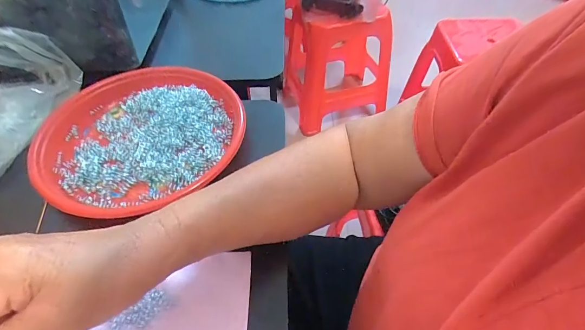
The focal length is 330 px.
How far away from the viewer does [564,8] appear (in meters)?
0.20

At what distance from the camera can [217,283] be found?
29.3 centimetres

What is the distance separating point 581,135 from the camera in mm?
172

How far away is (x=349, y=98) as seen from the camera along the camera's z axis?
147.2 cm

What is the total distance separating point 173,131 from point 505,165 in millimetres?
338

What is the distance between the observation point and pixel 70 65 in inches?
18.24

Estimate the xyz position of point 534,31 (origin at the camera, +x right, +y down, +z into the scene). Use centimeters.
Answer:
(15.6, -8.5, 21.4)

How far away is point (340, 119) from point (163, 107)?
1.23 meters

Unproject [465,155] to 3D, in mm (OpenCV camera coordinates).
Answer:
(121, -7, 234)

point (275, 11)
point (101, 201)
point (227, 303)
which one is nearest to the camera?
point (227, 303)

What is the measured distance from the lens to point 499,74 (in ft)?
0.72

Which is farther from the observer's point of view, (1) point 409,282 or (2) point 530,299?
(1) point 409,282

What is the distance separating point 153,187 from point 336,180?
202mm

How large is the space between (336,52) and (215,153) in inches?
53.14

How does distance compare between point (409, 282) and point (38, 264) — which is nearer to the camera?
point (38, 264)

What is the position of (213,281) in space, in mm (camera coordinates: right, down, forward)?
(-70, 102, 294)

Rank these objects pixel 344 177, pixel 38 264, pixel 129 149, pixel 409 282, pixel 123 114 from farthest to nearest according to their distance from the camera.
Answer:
pixel 123 114 → pixel 129 149 → pixel 344 177 → pixel 409 282 → pixel 38 264

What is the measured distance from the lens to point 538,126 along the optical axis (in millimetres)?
196

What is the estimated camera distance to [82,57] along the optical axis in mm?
502

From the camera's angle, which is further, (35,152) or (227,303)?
(35,152)

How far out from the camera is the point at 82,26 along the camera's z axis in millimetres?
488

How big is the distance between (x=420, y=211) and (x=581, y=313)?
11.6cm

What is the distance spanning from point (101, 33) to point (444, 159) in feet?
1.65
